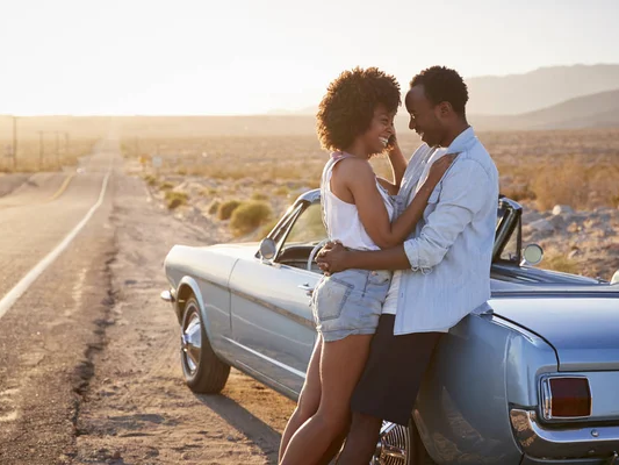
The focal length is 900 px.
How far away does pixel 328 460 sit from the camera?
3605mm

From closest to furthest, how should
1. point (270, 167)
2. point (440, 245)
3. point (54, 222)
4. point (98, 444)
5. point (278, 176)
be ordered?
point (440, 245), point (98, 444), point (54, 222), point (278, 176), point (270, 167)

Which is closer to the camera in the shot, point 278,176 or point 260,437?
point 260,437

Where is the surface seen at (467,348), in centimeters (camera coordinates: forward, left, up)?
(336, -59, -43)

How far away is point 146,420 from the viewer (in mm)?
5662

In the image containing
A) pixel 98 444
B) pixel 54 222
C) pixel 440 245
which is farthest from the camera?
pixel 54 222

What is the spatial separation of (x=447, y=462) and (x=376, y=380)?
1.50ft

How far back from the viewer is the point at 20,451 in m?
4.89

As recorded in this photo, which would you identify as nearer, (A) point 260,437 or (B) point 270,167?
(A) point 260,437

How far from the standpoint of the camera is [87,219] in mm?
24403

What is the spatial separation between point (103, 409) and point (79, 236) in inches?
534

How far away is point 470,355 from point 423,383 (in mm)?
329

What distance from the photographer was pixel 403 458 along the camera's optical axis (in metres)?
3.76

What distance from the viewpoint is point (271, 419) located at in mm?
5753

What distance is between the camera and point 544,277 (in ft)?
16.3

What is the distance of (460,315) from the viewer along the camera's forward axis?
334 cm

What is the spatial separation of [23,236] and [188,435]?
1430cm

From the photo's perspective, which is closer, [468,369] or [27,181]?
[468,369]

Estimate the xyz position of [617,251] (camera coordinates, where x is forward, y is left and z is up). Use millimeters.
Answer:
(12958, -4433, -276)

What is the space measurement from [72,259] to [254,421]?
374 inches

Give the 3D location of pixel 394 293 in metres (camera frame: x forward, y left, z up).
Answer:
(3.40, -0.32, -0.23)

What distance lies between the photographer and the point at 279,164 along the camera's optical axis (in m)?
76.7

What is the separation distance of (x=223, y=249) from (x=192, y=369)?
2.98 feet
